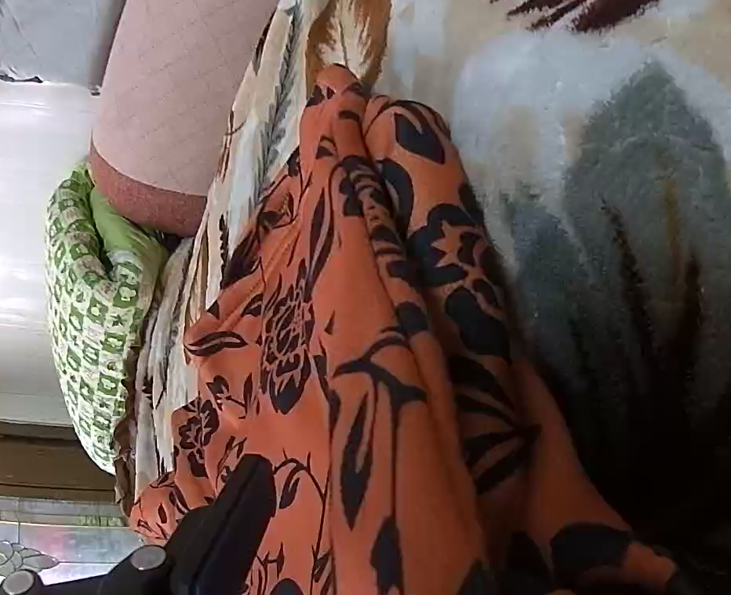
- more remote of the surface at (x=79, y=187) and the surface at (x=75, y=516): the surface at (x=75, y=516)
- more remote of the surface at (x=597, y=367) and the surface at (x=163, y=73): the surface at (x=163, y=73)
- more remote of the surface at (x=209, y=11) and the surface at (x=72, y=304): the surface at (x=72, y=304)
- sensor-to-surface at (x=134, y=1) distance: 52 cm
- direct distance the surface at (x=72, y=304)–the surface at (x=597, y=367): 76 cm
